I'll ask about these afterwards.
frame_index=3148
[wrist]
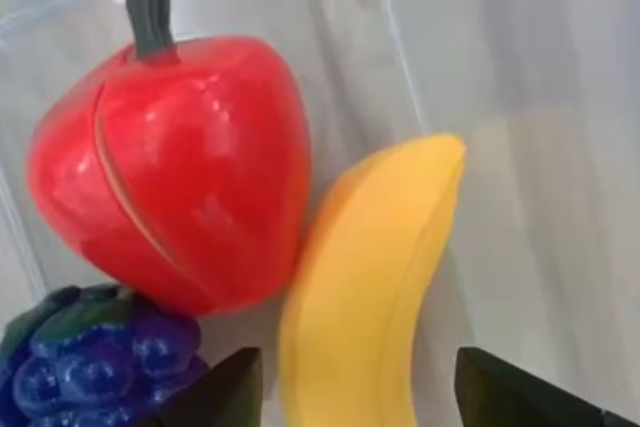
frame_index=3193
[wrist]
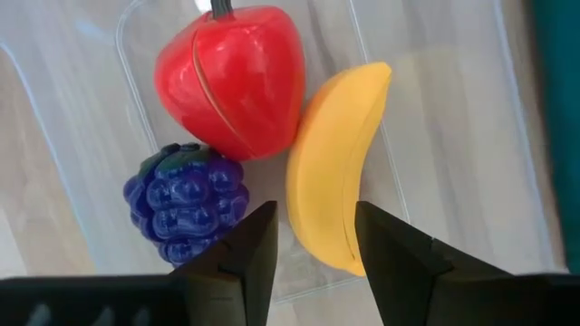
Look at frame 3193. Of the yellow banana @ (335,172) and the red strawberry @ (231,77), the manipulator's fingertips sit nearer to the yellow banana.
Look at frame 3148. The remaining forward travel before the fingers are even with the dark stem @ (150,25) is 1.1 centimeters.
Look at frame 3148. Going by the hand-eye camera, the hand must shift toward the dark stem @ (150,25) up.
